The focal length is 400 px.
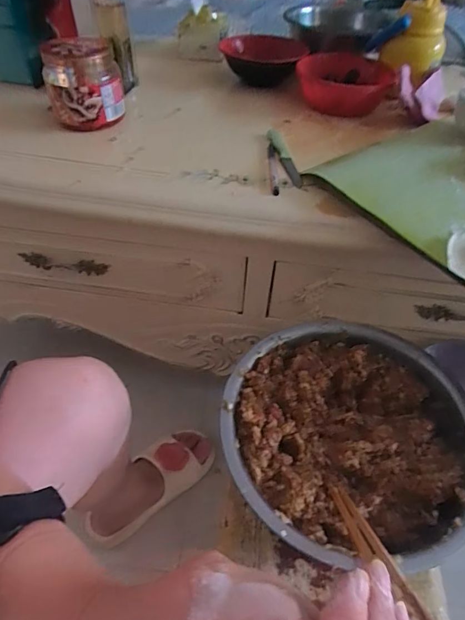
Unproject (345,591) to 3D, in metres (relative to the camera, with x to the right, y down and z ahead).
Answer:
(0.046, 0.116, 0.166)

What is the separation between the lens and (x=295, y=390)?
42.3 centimetres

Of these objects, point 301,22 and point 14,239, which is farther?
point 301,22

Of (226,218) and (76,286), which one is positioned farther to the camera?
(76,286)

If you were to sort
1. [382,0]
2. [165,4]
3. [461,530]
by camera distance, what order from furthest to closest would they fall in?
[382,0]
[165,4]
[461,530]

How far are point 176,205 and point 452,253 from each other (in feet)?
1.052

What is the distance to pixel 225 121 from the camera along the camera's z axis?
0.678 meters

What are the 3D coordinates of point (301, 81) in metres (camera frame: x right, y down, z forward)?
(0.126, -0.416, 0.726)

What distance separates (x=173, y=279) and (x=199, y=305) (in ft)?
0.211

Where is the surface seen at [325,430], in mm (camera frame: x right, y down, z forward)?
(100, 129, 430)

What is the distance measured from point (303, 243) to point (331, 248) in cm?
3.8

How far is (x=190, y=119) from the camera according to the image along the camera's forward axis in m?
0.673

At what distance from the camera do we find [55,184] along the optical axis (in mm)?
525

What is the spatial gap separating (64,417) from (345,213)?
15.08 inches

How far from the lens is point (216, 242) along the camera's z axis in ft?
1.782

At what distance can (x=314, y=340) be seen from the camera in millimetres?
478

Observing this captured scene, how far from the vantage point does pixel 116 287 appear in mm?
650

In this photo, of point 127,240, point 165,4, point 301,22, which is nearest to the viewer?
point 127,240

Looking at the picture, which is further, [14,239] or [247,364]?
[14,239]

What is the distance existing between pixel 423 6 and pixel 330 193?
39.9 cm

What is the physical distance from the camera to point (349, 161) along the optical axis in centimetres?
56.6

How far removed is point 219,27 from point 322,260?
64.3 centimetres

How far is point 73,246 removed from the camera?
0.600m
